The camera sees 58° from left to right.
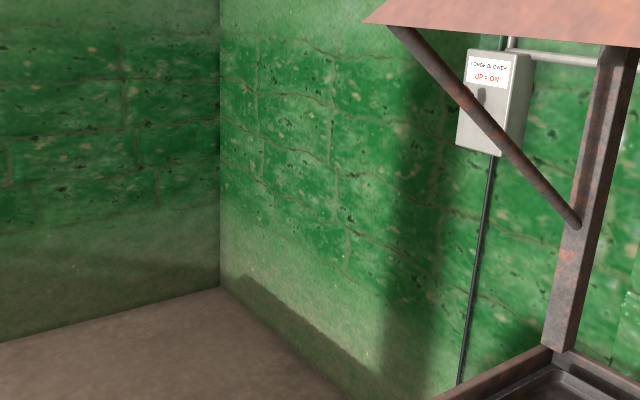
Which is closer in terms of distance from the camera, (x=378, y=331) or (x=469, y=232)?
(x=469, y=232)

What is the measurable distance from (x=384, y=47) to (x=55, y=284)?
4.677 ft

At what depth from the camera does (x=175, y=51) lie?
6.766ft

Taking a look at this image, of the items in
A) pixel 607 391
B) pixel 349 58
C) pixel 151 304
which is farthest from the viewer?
pixel 151 304

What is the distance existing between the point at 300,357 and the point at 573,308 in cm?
144.0

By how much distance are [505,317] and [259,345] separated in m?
1.042

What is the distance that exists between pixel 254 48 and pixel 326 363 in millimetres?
1079

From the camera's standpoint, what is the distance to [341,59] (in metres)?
1.598

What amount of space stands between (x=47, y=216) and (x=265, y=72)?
0.890 metres

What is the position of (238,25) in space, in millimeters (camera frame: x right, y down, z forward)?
(-285, -611, 2025)

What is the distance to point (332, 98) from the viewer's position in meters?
1.653

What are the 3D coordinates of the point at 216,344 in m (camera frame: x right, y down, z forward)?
(-0.369, 0.515, 2.063)

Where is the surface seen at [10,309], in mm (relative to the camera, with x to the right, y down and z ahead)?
(-1061, 376, 1985)

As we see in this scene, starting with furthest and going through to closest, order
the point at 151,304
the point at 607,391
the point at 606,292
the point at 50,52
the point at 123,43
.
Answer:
the point at 151,304
the point at 123,43
the point at 50,52
the point at 606,292
the point at 607,391

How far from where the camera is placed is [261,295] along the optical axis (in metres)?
2.189

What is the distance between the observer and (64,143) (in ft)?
6.332

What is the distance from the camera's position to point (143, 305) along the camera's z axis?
2.286m

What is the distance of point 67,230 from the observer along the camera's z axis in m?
2.025

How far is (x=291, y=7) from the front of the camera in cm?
175.2

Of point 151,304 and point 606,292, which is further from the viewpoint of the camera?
point 151,304

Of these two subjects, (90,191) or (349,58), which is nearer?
(349,58)

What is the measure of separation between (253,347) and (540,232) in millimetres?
1210

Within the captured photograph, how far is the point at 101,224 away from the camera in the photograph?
6.858 ft
